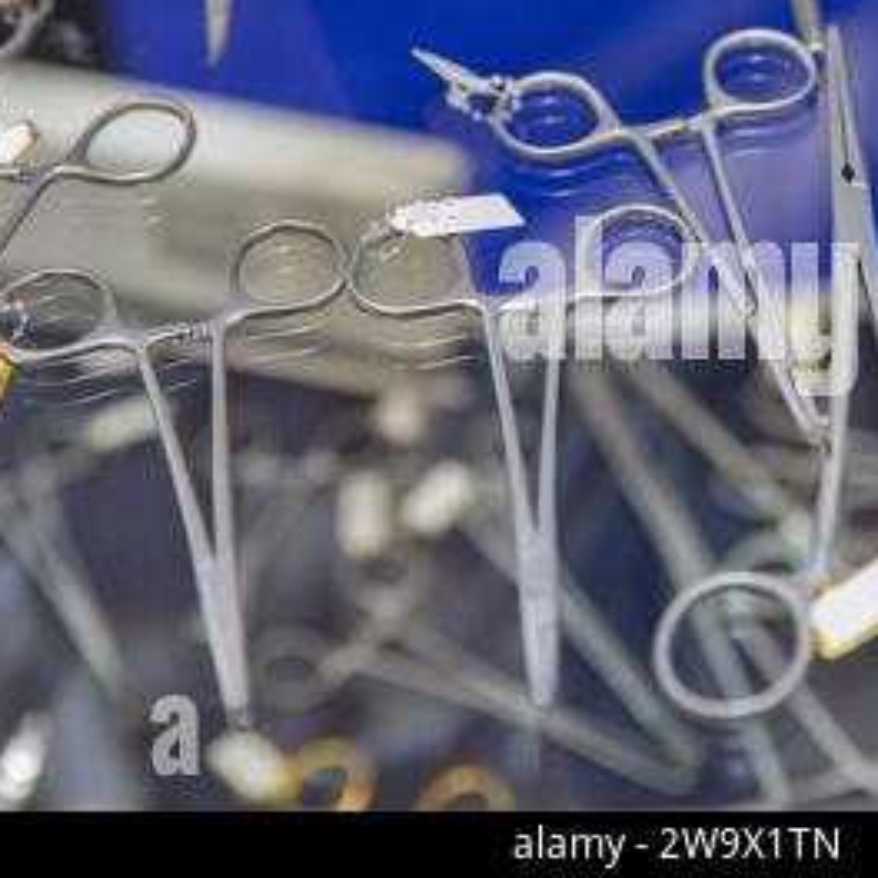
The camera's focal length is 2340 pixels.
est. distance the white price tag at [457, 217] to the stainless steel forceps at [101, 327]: 84 mm
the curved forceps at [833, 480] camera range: 493 mm
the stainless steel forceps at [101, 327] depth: 524 mm
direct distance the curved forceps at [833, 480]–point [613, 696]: 65 mm
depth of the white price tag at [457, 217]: 542 mm
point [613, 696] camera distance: 476 mm
